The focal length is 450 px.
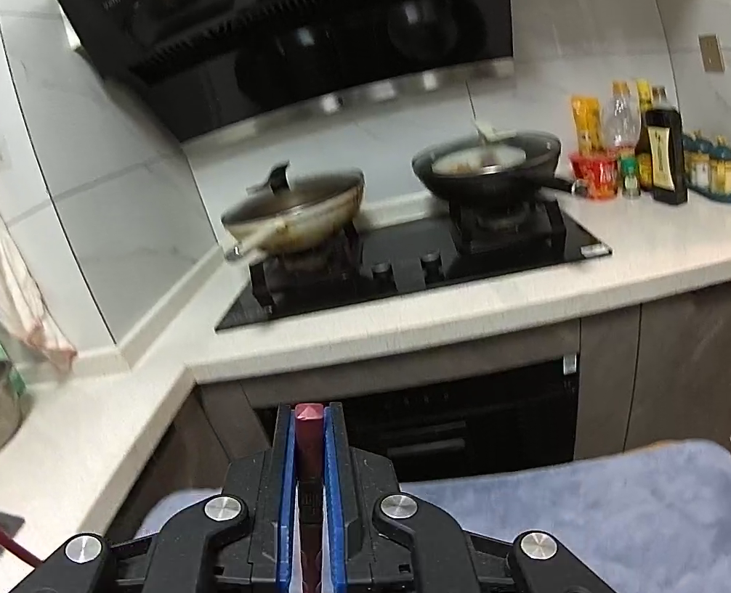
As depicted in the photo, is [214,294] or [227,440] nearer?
[227,440]

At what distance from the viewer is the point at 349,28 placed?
2.879ft

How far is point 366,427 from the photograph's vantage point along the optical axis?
0.79 meters

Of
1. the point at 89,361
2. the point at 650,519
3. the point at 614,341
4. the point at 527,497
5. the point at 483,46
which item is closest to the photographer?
the point at 650,519

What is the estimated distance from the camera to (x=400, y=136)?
1.12 m

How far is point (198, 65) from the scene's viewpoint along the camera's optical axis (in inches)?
35.19

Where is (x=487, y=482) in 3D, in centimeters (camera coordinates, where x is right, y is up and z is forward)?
(13.4, -19.5, 43.8)

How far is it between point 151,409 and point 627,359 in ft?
2.65

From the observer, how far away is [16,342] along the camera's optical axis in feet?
2.50

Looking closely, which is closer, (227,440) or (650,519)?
(650,519)

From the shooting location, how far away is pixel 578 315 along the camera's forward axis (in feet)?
2.16

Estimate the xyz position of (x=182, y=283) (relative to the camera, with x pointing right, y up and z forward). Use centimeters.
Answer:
(-43.6, 3.3, 101.3)

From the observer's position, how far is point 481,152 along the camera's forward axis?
2.934 ft

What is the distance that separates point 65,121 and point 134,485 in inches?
26.74

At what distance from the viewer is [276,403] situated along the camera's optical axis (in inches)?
30.62

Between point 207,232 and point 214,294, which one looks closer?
point 214,294

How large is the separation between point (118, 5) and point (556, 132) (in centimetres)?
109.1

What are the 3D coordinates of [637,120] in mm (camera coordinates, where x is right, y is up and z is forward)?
(708, 446, 936)

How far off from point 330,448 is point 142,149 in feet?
3.51

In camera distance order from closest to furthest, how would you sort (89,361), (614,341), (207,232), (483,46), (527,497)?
(527,497)
(614,341)
(89,361)
(483,46)
(207,232)

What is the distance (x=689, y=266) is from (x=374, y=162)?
808 mm

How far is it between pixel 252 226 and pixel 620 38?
111.0 centimetres

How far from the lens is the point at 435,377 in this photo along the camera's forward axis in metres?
0.73
